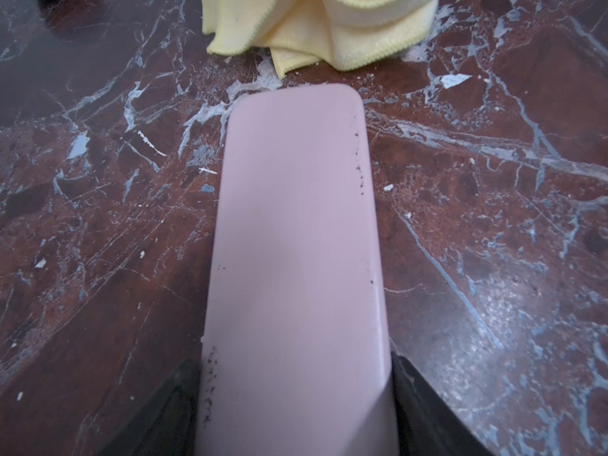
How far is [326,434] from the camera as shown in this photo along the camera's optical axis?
80mm

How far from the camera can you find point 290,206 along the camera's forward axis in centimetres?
10.3

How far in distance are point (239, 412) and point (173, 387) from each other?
0.023 m

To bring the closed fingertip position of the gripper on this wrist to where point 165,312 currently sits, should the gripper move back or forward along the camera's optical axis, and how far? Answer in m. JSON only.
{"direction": "forward", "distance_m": 0.034}

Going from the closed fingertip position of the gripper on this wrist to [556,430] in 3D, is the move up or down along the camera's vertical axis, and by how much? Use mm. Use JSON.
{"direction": "down", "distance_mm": 21}

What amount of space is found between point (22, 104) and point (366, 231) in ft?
0.926

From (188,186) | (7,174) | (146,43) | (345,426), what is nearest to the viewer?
(345,426)

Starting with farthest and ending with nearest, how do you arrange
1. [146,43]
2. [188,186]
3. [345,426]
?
[146,43] > [188,186] > [345,426]

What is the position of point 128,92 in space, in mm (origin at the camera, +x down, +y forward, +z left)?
(-95, 185, 131)

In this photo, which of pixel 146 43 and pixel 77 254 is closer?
pixel 77 254

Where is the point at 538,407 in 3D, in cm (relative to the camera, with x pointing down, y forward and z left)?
(6.5, 10.2, -9.0)

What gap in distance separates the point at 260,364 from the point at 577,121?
0.629 feet

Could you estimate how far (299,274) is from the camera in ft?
0.306

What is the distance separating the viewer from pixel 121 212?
0.500 feet

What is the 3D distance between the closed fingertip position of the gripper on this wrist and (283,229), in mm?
50

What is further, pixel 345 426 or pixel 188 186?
pixel 188 186

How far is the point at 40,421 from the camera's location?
119mm

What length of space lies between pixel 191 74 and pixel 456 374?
230 mm

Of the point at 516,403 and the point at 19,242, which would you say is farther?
the point at 19,242

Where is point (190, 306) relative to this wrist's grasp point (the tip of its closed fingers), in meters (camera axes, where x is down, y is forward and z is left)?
(-0.012, 0.034, 0.055)

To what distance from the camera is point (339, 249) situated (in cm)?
9.5

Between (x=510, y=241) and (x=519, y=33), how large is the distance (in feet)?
0.425

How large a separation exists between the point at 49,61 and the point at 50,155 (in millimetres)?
98

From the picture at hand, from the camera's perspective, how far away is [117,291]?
0.136 meters

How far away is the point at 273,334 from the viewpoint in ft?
0.290

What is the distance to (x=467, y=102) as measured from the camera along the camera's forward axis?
0.491ft

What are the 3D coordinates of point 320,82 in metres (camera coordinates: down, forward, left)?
(-0.089, 0.168, -0.011)
